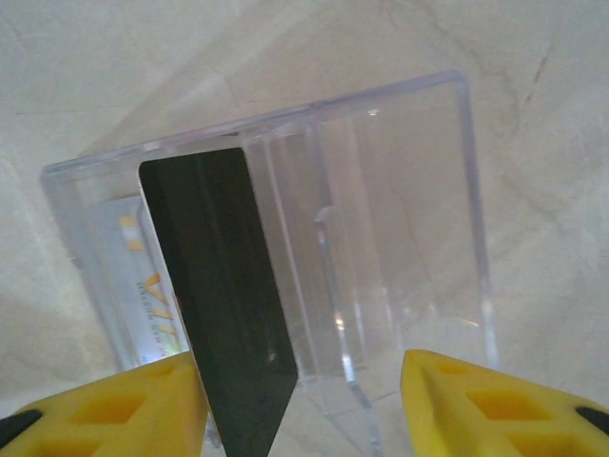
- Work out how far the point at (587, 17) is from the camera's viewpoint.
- approximately 14.3 cm
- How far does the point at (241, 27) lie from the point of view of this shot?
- approximately 13.0 cm
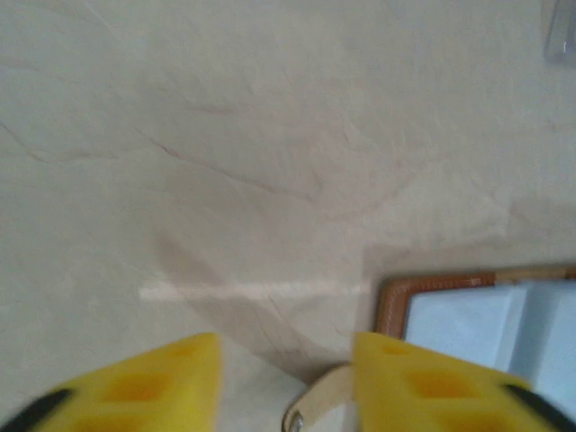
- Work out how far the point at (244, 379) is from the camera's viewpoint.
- approximately 15.0 cm
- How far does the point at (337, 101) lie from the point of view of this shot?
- approximately 12.7 cm
